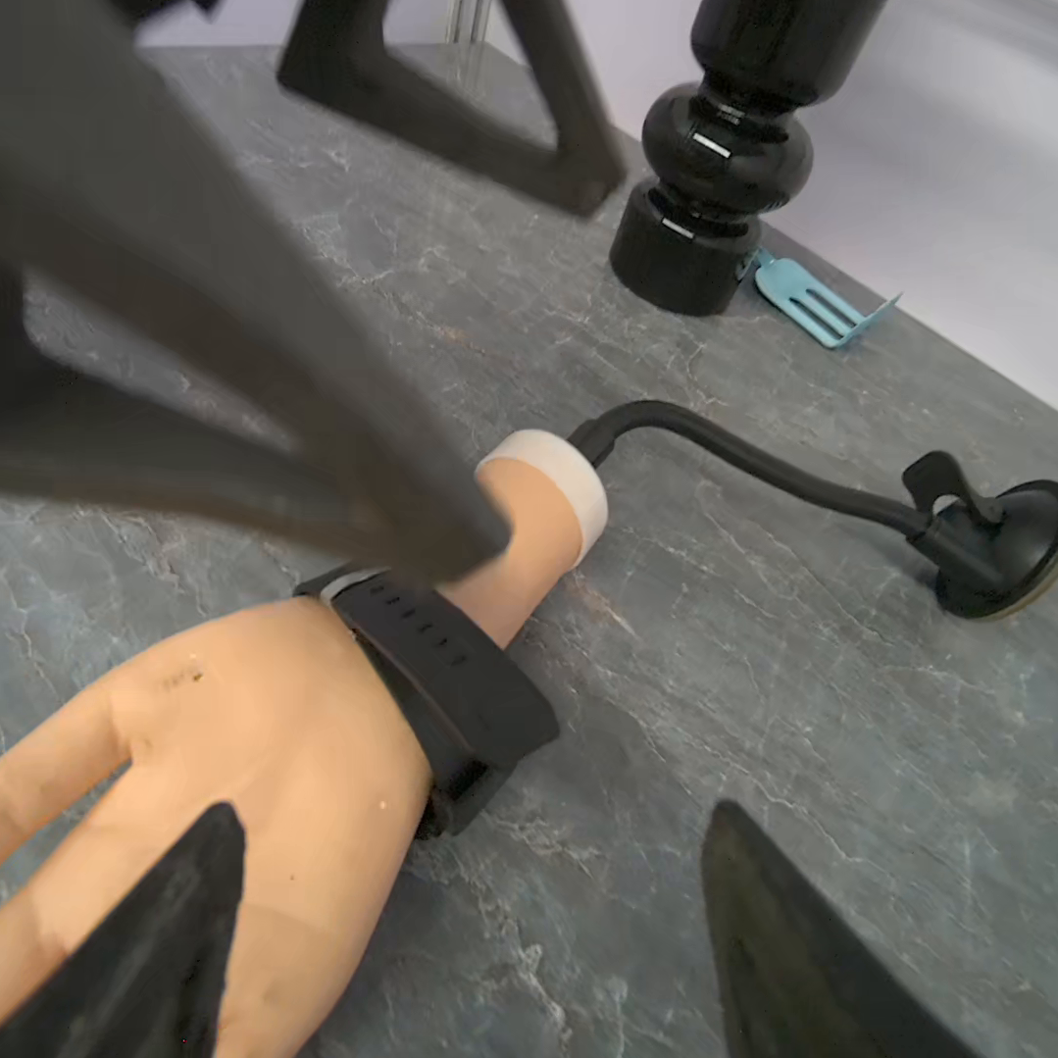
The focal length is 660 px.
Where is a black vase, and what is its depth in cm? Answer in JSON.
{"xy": [785, 19], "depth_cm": 33.2}
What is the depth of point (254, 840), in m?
0.14
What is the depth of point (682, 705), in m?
0.25
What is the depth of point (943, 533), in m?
0.29
